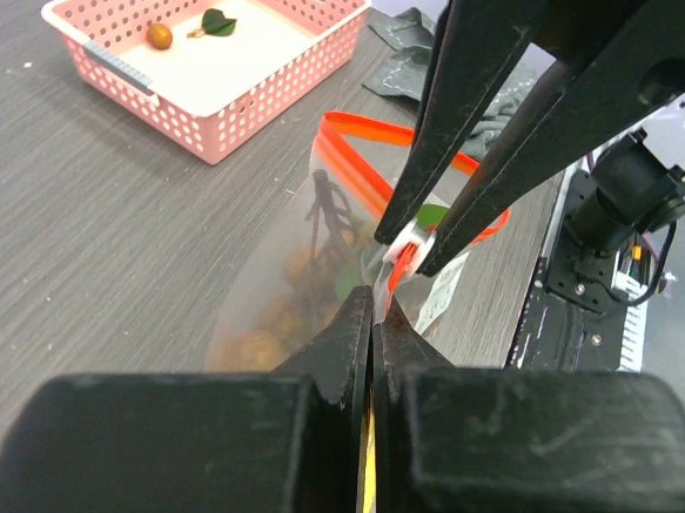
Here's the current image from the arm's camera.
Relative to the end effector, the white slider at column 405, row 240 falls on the right.
